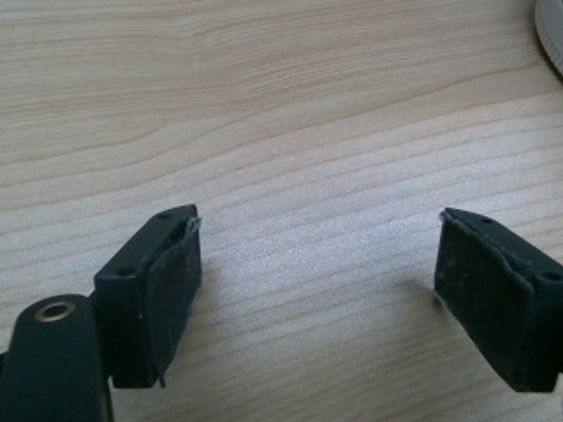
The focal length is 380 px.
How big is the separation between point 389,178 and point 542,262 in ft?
0.209

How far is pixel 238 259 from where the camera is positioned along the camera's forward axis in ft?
0.363

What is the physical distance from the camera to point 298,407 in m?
0.092

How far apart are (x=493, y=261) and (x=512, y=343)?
15 millimetres

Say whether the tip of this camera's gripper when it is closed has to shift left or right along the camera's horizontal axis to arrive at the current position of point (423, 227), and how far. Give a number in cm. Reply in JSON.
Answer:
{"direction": "right", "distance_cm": 3.4}

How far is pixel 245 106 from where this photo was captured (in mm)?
140

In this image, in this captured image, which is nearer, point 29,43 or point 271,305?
point 271,305

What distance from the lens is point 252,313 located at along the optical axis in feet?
0.337

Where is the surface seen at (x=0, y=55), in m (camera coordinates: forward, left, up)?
(0.148, 0.110, 0.061)

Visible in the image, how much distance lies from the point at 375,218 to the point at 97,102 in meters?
0.106

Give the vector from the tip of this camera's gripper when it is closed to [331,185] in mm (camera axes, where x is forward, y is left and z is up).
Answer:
(11, -6, 16)

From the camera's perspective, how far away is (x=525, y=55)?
0.161 meters

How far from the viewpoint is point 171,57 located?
152 mm

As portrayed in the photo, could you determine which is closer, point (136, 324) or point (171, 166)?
point (136, 324)

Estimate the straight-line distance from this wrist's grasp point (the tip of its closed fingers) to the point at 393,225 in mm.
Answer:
25

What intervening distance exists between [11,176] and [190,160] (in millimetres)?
57

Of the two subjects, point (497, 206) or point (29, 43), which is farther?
point (29, 43)

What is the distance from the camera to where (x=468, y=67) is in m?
0.156

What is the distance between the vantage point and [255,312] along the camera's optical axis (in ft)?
0.338

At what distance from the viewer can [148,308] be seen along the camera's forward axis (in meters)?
0.065

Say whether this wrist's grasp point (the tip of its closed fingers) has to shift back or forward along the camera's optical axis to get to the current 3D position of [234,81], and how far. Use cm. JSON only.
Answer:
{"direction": "forward", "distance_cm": 3.3}

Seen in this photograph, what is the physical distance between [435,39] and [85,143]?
0.147 metres

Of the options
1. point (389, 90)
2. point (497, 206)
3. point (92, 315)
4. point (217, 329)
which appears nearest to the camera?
point (92, 315)

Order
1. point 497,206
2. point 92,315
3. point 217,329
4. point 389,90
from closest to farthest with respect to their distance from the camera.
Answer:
1. point 92,315
2. point 217,329
3. point 497,206
4. point 389,90

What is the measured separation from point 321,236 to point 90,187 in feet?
0.242

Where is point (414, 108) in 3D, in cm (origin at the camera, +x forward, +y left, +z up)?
(14.3, -5.0, 3.9)

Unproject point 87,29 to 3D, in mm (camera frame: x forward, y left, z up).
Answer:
(159, 81, 76)
